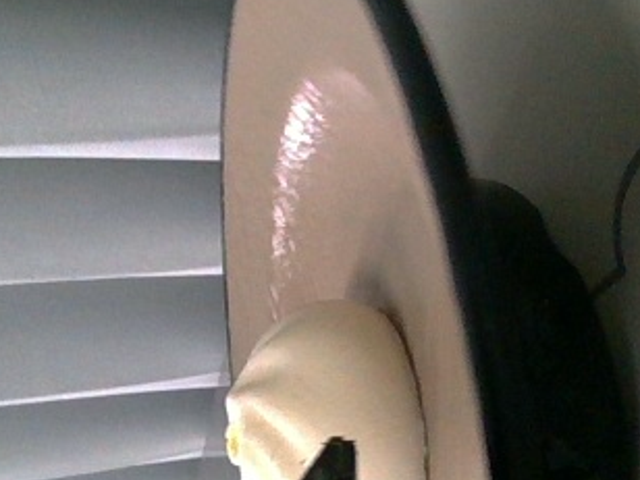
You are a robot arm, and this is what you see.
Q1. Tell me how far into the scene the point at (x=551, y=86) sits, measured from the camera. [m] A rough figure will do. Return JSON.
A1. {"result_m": 0.17}

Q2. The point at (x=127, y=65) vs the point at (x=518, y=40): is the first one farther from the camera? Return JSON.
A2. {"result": true}

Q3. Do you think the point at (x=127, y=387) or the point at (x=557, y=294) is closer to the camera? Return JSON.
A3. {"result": "point at (x=557, y=294)"}

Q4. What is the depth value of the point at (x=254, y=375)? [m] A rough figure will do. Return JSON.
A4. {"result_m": 0.17}

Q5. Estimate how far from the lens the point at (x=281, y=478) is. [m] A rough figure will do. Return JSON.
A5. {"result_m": 0.16}

